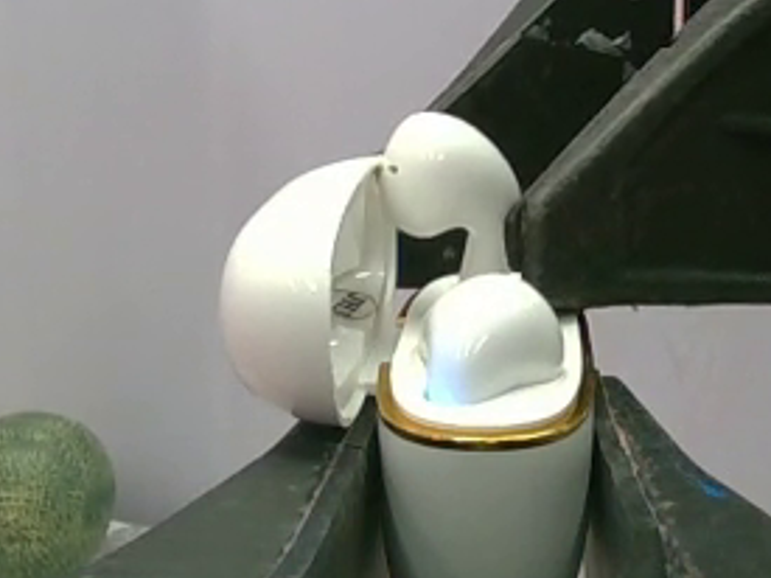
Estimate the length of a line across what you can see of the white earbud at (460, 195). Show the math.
Physical size ≈ 1.7 cm
Endpoints: (390, 143), (503, 227)
Size in pixels = √((503 − 390)² + (227 − 143)²) = 141 px
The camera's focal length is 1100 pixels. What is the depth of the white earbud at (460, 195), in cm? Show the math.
Distance = focal length × physical size ÷ size in pixels = 1100 × 1.7 ÷ 141 = 13.3 cm
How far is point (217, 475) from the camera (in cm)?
89.1
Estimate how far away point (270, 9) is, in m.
0.777
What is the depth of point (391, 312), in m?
0.126
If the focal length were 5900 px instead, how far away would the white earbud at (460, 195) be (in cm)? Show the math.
Distance = focal length × physical size ÷ size in pixels = 5900 × 1.7 ÷ 141 = 71.1 cm
